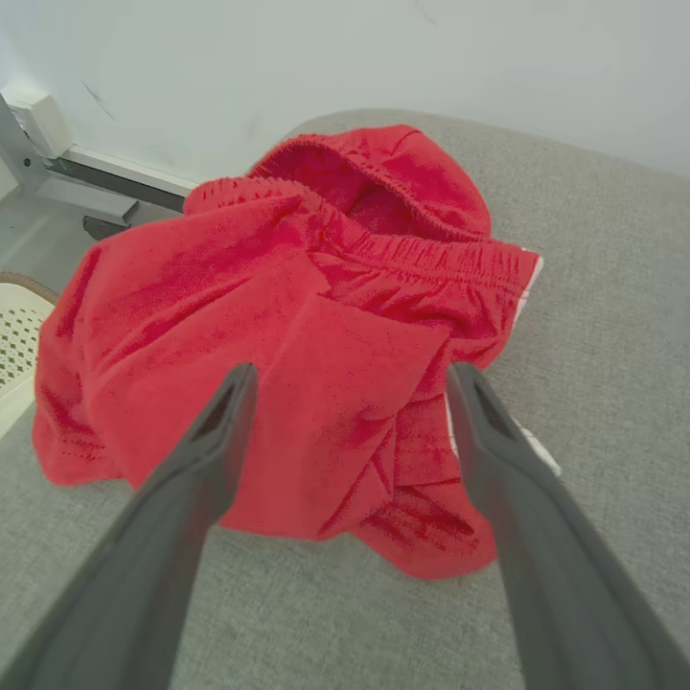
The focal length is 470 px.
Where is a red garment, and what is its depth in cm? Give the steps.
Location: (330, 274)
Edge pixels: (60, 300), (489, 363)
Span in the image = √((489 - 60)² + (363 - 300)²) = 434 px
True span ≈ 17.6 cm
Depth = focal length · true span / span in the image = 470 · 17.6 / 434 = 19.1 cm
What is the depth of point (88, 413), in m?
0.16
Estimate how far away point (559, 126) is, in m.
0.41
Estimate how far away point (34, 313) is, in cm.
55.9
